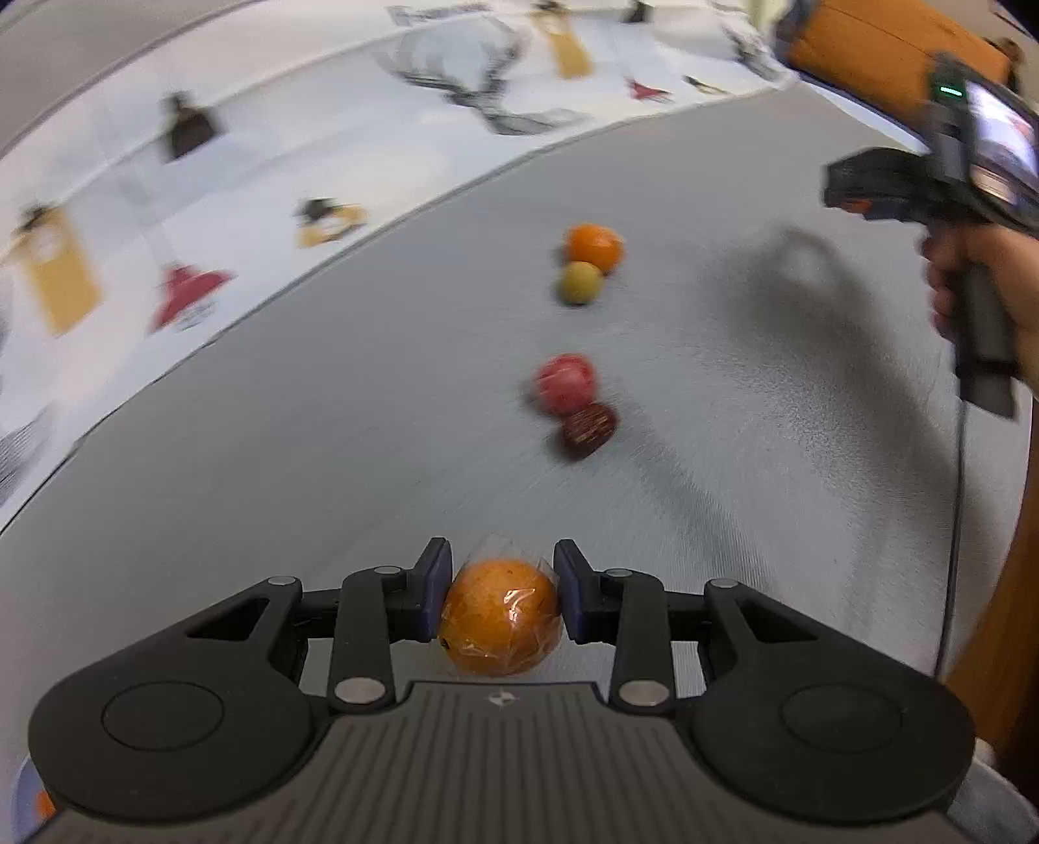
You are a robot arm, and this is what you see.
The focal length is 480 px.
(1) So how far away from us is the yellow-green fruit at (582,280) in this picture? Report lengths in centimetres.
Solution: Around 28.6 centimetres.
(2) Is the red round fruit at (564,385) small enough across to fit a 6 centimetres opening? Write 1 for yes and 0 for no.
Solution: 1
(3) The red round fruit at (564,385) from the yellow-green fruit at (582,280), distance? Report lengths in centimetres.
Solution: About 9.2 centimetres, straight-line.
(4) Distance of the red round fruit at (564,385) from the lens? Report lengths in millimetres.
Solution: 231 millimetres or so.
